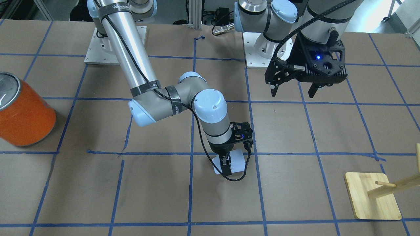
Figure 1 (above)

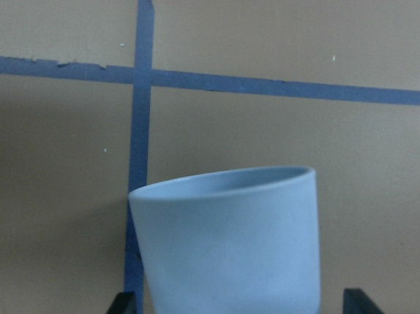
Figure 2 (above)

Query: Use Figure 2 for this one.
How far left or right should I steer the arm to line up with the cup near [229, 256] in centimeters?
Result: About 0.4 cm left, I think.
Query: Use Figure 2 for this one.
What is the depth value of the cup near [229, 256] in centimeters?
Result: 15.5 cm.
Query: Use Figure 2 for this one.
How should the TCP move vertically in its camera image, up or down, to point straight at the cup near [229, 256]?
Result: That's a move up.
